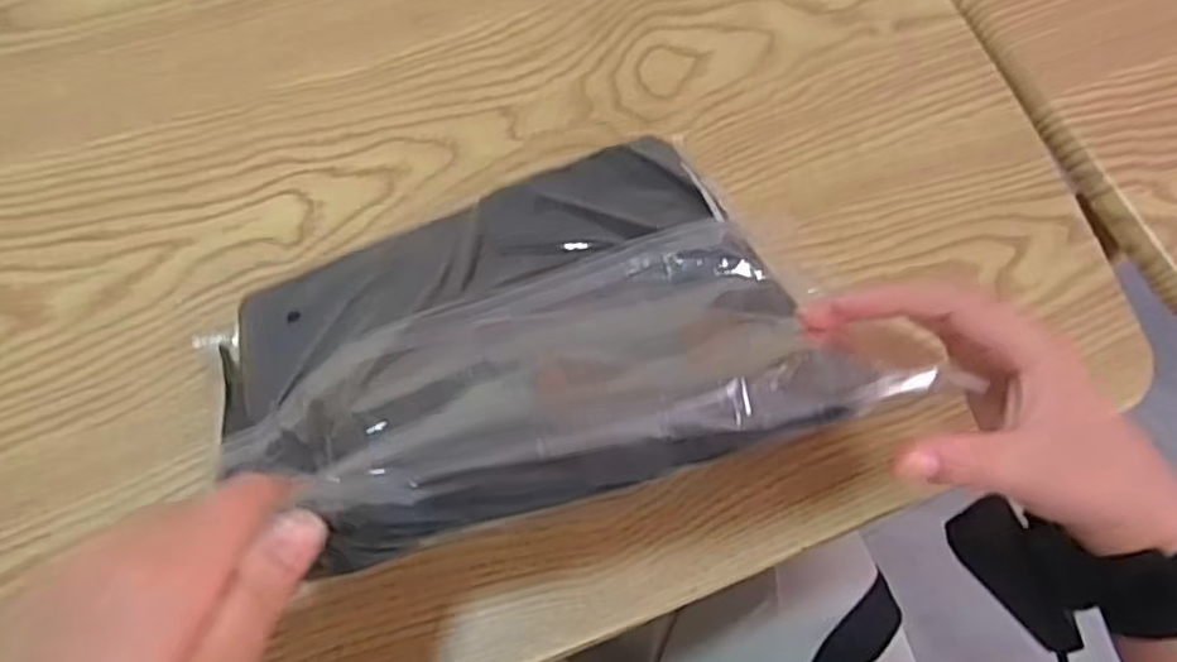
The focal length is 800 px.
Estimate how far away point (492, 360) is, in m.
0.315
